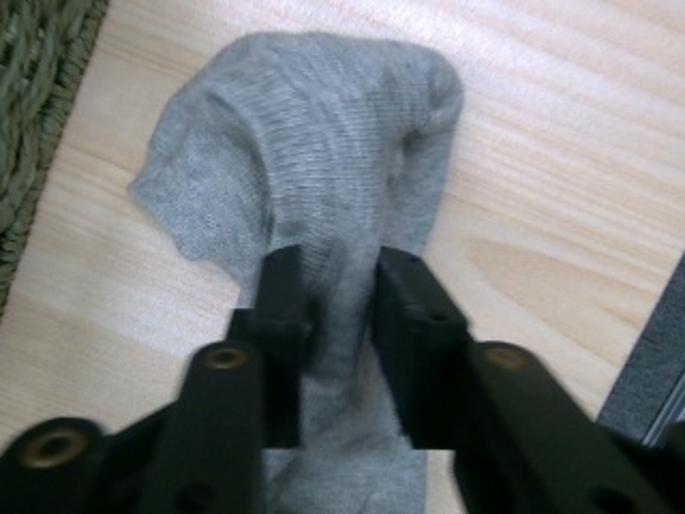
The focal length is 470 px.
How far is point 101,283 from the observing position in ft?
0.451

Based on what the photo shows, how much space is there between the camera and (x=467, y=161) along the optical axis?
5.44 inches

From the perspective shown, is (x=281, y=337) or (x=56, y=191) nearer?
(x=281, y=337)

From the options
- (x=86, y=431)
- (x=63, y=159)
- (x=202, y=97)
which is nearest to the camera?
(x=86, y=431)

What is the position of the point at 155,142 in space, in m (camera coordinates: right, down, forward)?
(-0.048, -0.029, 0.115)

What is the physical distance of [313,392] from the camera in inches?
4.08

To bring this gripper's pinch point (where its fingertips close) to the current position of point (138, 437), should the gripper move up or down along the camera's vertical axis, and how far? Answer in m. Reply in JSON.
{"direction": "down", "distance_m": 0.018}

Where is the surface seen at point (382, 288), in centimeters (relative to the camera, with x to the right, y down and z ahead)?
(0.8, 0.6, 9.5)

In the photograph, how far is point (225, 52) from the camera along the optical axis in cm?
10.4

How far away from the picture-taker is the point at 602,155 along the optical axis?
0.460 ft

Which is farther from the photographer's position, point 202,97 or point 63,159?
point 63,159

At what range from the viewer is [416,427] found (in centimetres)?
8.1

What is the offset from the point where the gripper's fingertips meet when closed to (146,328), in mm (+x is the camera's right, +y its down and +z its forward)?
(-59, 16, 28)

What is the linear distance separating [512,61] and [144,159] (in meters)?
0.109

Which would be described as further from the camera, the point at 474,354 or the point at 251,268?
the point at 251,268

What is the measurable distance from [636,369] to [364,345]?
96.2 centimetres

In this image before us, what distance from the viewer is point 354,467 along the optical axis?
12.3 cm

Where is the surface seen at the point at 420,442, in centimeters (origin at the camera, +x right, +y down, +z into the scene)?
(1.3, 3.2, 8.1)

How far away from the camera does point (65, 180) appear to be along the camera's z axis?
132 mm

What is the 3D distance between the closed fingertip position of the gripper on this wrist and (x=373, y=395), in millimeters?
30

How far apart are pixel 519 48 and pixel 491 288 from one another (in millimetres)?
68

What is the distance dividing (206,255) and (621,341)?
4.94 inches

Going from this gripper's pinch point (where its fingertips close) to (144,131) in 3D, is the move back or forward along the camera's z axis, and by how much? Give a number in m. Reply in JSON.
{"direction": "forward", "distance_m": 0.019}

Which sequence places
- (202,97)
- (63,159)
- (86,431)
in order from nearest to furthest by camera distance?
(86,431) → (202,97) → (63,159)

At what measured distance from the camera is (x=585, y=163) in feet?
0.460

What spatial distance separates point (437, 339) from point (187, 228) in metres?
0.068
